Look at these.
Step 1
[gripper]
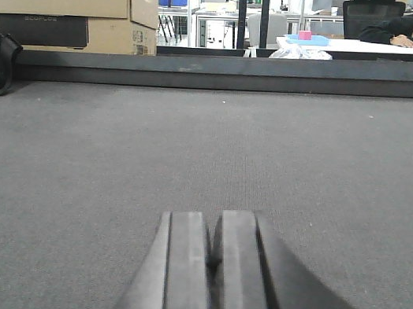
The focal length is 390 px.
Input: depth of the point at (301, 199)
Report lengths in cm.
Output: Somewhere near 46.6 cm.
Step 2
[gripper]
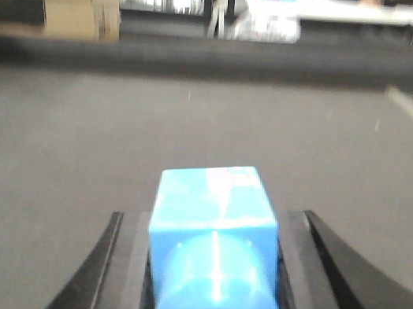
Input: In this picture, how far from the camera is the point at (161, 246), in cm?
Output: Its depth is about 9.3 cm.
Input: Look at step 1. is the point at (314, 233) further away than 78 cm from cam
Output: no
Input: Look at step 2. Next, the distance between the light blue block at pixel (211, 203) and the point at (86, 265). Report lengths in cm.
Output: About 3.3 cm, straight-line.
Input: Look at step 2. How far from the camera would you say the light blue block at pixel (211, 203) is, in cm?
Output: It's about 10.2 cm away.
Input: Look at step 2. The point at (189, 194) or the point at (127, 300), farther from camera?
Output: The point at (189, 194), by depth.
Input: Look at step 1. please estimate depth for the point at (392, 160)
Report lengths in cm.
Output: Maybe 57.3 cm.
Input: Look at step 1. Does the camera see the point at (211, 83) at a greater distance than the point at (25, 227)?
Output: yes
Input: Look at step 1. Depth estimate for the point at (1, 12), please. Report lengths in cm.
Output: Somewhere near 96.6 cm.
